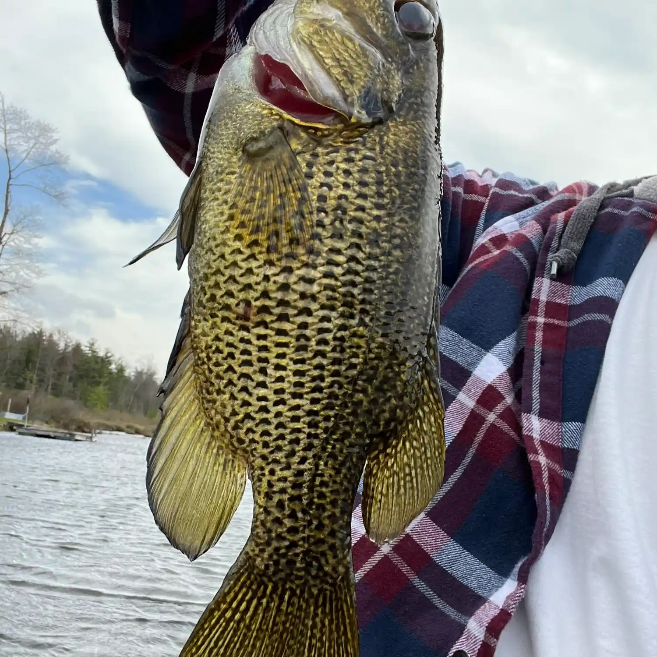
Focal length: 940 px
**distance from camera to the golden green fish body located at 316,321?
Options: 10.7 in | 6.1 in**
10.7 in

